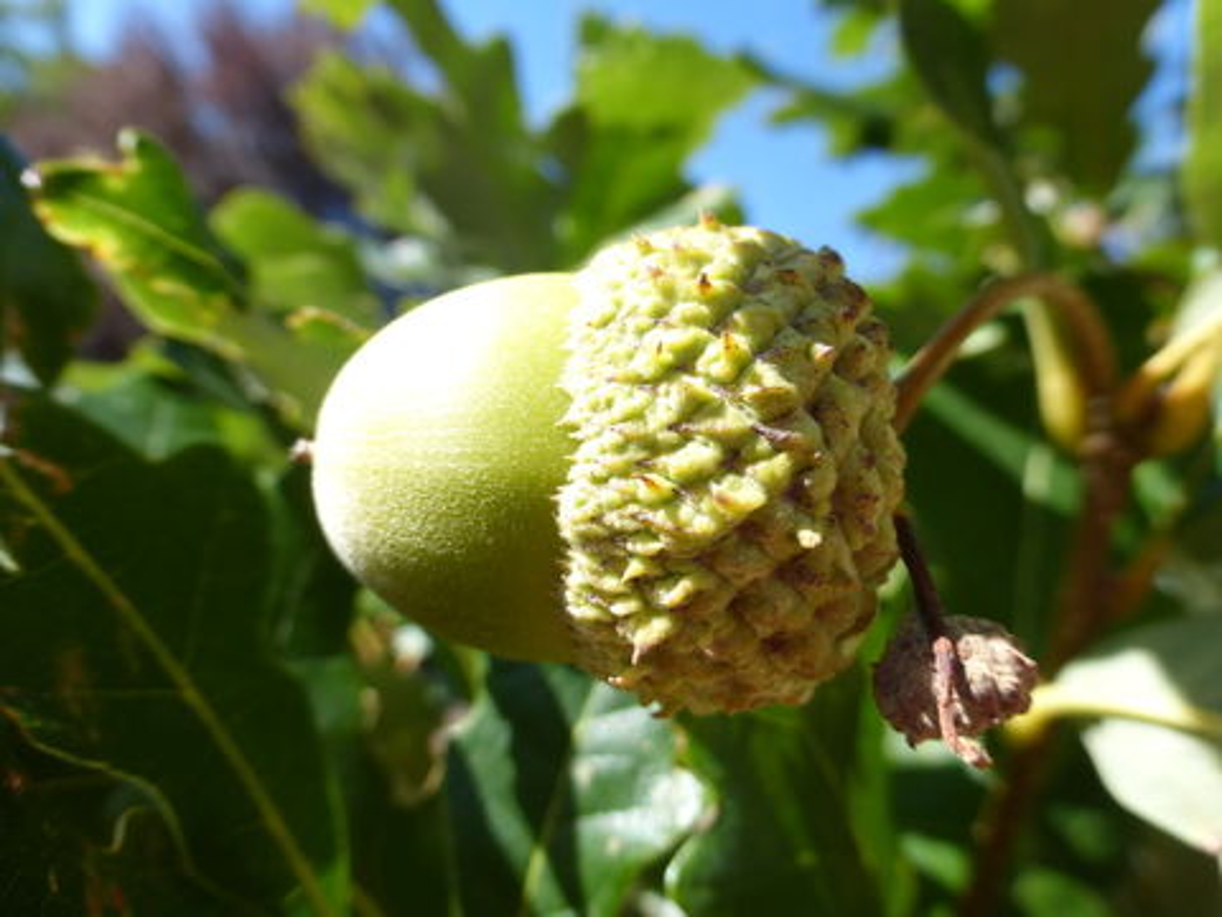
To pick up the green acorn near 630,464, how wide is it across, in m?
~0.021 m
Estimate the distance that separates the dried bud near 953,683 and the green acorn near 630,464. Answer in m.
~0.018 m
